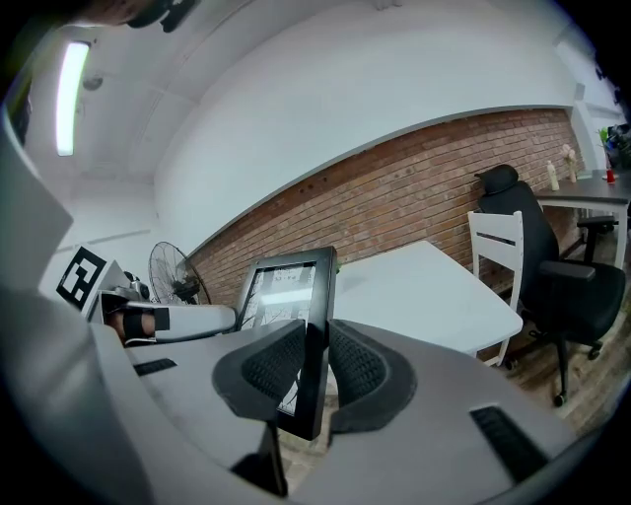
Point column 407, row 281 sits fifty-two centimetres from the camera.
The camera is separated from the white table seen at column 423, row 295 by forty centimetres.
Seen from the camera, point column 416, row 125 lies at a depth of sixty-four centimetres.
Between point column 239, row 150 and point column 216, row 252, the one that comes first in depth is point column 239, row 150.
